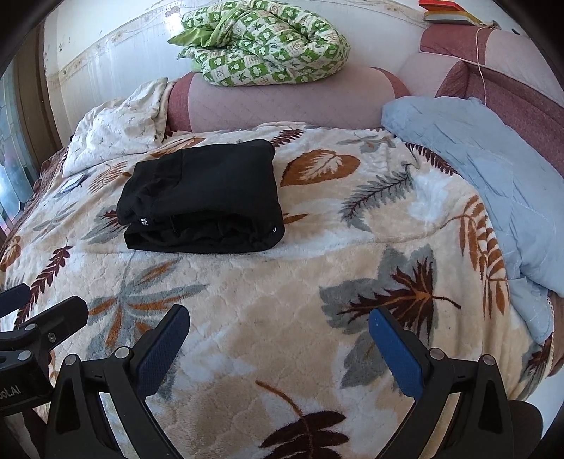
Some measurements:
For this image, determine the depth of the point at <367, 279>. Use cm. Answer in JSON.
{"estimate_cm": 18.8}
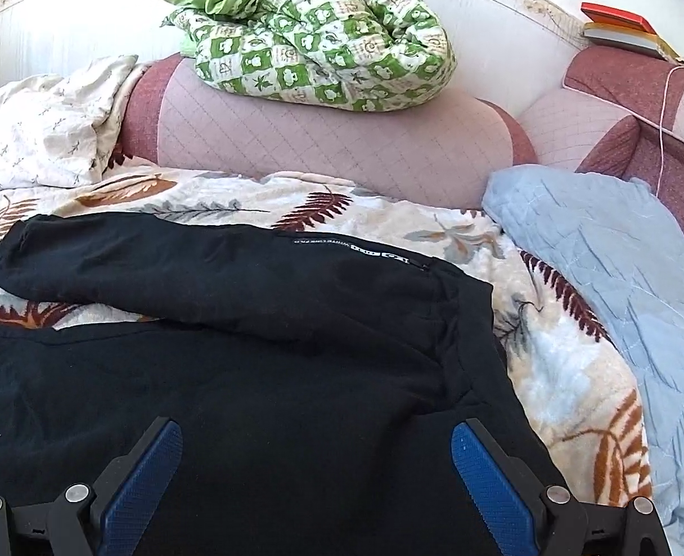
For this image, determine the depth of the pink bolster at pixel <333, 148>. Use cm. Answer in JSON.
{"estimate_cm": 53.3}
